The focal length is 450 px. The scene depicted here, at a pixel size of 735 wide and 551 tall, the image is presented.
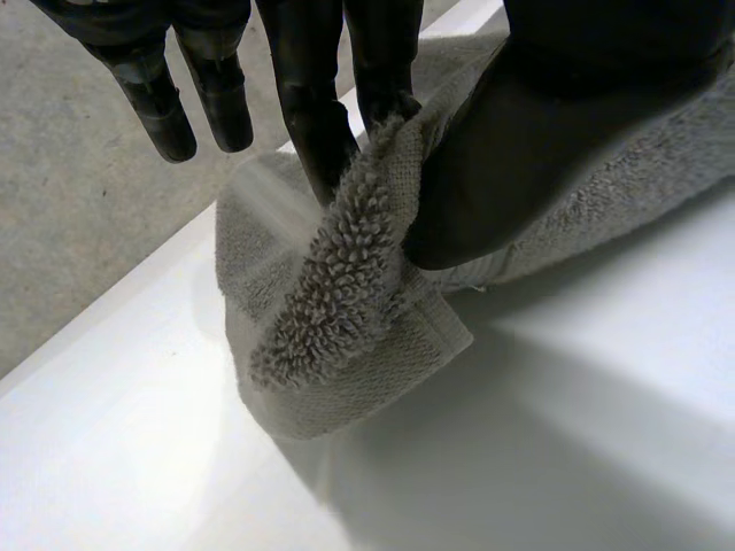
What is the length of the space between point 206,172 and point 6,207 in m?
0.246

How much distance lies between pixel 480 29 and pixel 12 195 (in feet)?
2.129

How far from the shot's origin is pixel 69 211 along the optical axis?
59.0 centimetres

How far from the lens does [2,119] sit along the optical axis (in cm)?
53.6

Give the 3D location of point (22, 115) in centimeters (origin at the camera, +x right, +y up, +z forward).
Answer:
(-42.1, 20.0, 54.3)

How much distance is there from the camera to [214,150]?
65.9 cm

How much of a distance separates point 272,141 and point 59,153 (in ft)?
0.928

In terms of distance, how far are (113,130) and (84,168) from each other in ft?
0.205

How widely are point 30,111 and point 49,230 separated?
0.146m

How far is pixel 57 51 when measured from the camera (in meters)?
0.546

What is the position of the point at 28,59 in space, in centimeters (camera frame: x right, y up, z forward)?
(-40.7, 26.3, 53.5)

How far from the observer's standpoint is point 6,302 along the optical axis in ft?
1.901

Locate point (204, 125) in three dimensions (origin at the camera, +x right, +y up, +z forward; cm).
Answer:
(-23.5, 22.1, 64.3)

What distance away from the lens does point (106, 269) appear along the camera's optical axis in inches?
24.66

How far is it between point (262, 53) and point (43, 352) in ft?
1.667

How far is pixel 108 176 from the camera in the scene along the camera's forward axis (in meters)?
0.602

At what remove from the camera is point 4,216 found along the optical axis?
0.558 meters

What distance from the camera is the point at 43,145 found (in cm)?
56.0
